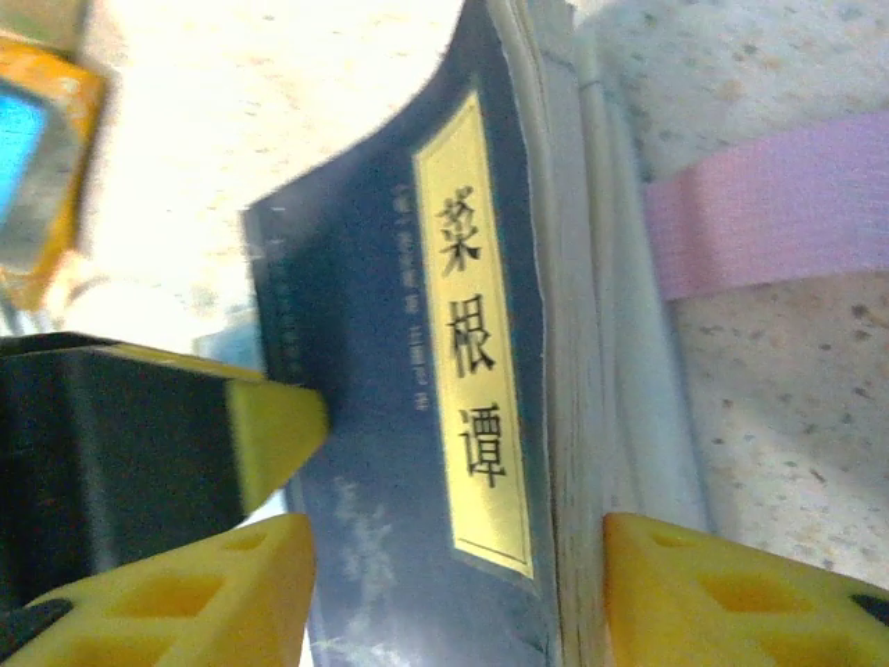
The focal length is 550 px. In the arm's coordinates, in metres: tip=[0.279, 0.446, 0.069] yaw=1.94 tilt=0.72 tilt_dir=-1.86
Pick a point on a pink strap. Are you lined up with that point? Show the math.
Pink strap: pixel (792, 204)
Going straight down, the gripper lands at: (506, 510)
Gap right in the image ≈ 0.046 m
Gap up in the image ≈ 0.058 m
Image right, in the arm's axes = (cos(yaw), sin(yaw)) = (cos(1.94), sin(1.94)) = (-0.361, 0.933)
Image up, in the arm's axes = (-sin(yaw), cos(yaw)) = (-0.933, -0.361)
Move = gap right × image right + gap up × image up = 0.046 × (-0.361, 0.933) + 0.058 × (-0.933, -0.361) = (-0.071, 0.022) m
Target = tip + move = (0.279, 0.446) + (-0.071, 0.022) = (0.208, 0.468) m
Distance to move = √((-0.071)² + 0.022²) = 0.074 m
Lined up (within 0.02 m)? 0.074 ≥ 0.02, so no
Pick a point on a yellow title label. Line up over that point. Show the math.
Yellow title label: pixel (459, 221)
Going straight down, the gripper lands at: (506, 510)
Gap right in the image ≈ -0.012 m
Gap up in the image ≈ 0.058 m
Image right, in the arm's axes = (cos(yaw), sin(yaw)) = (cos(1.94), sin(1.94)) = (-0.361, 0.933)
Image up, in the arm's axes = (-sin(yaw), cos(yaw)) = (-0.933, -0.361)
Move = gap right × image right + gap up × image up = -0.012 × (-0.361, 0.933) + 0.058 × (-0.933, -0.361) = (-0.050, -0.032) m
Target = tip + move = (0.279, 0.446) + (-0.050, -0.032) = (0.229, 0.414) m
Distance to move = √((-0.050)² + (-0.032)²) = 0.059 m
Lined up before the move (within 0.02 m)? 0.059 ≥ 0.02, so no
